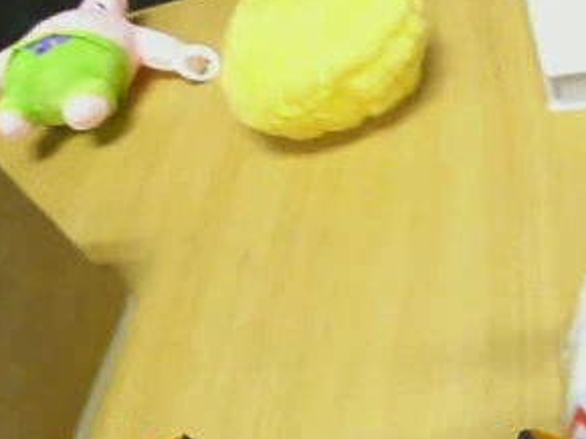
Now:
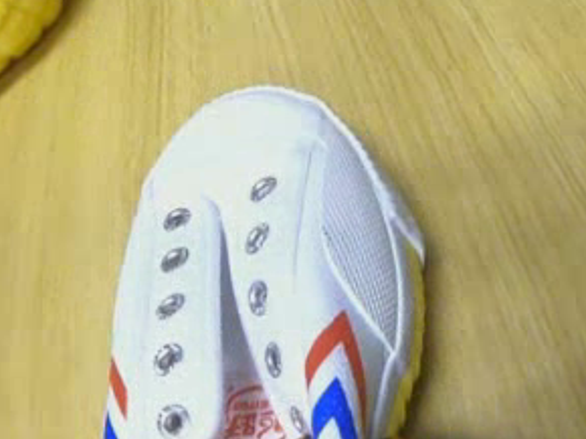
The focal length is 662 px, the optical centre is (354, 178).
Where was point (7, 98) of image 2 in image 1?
[357, 148]
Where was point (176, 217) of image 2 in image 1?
out of view
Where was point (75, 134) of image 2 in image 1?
[439, 209]
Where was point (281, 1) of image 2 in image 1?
out of view
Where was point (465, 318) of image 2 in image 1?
out of view
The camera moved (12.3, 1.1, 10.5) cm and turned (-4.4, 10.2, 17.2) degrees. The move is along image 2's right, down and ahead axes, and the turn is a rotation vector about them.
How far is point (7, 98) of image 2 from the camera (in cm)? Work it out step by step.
Same point in image 1: (357, 148)
Lens distortion: too large to triangulate
Estimated depth ≈ 37.0 cm
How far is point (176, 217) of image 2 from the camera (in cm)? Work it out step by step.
Same point in image 1: out of view, so can't triangulate
Estimated depth ≈ 17.5 cm
